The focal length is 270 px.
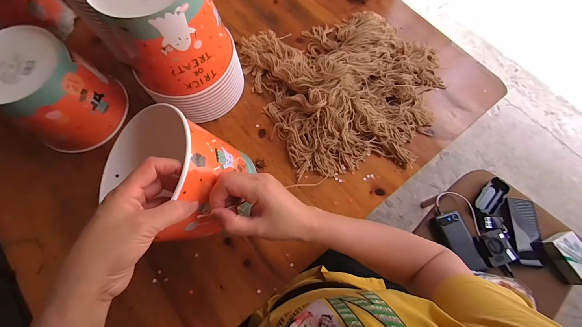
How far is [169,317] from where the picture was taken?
0.396 meters

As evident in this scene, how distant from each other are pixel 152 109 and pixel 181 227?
0.501 ft

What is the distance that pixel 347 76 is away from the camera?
1.496ft

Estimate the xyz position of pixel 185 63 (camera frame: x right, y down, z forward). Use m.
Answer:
(-0.143, -0.137, 0.367)

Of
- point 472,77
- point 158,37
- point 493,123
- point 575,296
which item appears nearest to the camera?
point 158,37

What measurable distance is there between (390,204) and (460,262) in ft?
2.598

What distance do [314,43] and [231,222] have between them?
1.356 feet

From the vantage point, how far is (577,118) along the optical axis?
4.129ft

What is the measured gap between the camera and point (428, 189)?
3.775 ft

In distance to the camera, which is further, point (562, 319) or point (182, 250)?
point (562, 319)

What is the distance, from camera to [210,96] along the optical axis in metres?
0.445

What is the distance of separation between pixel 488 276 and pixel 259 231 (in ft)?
2.108

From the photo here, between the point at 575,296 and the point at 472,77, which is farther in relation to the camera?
the point at 575,296

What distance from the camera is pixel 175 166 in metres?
0.268

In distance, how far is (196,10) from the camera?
33.1 centimetres

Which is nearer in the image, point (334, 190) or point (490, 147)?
point (334, 190)

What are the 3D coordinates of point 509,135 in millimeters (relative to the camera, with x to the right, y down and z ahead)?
(1002, -131, 1240)

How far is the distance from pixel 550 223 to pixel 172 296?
0.926m

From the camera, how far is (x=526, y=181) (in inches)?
46.38

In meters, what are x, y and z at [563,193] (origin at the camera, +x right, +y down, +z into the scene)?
(1.154, 0.128, 1.145)

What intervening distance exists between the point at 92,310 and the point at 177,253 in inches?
8.37

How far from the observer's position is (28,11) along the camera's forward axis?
47.7cm

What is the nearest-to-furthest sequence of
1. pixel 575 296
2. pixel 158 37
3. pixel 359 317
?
pixel 359 317, pixel 158 37, pixel 575 296
